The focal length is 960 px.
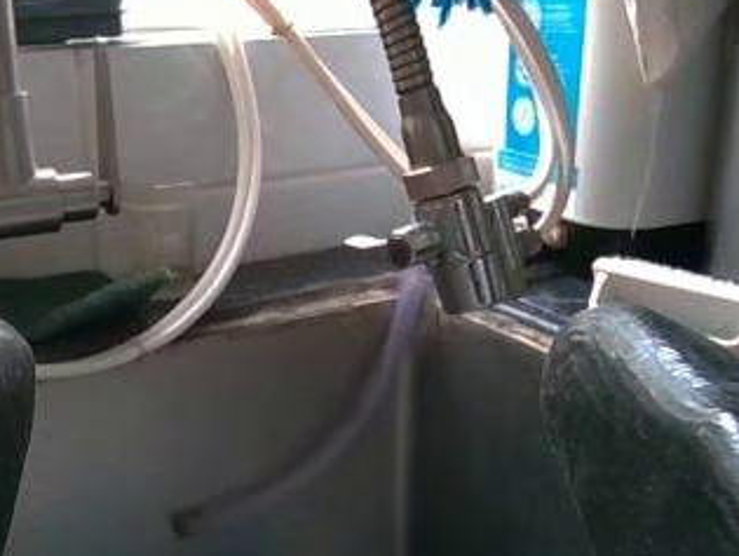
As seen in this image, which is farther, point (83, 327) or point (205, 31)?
point (205, 31)

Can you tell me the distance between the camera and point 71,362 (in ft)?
1.29

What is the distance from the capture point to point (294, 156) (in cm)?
50.7

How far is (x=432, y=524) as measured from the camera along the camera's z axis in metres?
0.51

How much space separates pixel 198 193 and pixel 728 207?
0.25 meters

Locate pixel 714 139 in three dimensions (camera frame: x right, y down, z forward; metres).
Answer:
(0.156, -0.063, 0.457)

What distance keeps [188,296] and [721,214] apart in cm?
25.0

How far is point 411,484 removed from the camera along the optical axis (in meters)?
0.52

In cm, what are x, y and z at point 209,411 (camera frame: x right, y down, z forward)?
(-8.0, 6.7, 45.9)

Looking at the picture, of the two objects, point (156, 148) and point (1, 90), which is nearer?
point (1, 90)

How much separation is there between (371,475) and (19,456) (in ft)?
1.45

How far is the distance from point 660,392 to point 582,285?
0.39m

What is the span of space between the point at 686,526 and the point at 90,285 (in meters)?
0.39

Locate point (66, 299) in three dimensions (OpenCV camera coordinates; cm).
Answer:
(-14.0, 1.0, 41.7)

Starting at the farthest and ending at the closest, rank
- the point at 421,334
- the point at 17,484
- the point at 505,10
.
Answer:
the point at 421,334
the point at 505,10
the point at 17,484

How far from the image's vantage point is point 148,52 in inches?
17.61

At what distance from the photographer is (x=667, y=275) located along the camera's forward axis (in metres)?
0.42

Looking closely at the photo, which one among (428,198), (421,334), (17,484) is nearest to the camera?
(17,484)

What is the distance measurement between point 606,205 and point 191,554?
27.2 cm

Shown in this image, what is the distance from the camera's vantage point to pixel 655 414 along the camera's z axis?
8.4 cm

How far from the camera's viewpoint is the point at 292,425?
48.9cm

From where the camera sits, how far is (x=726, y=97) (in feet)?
1.47
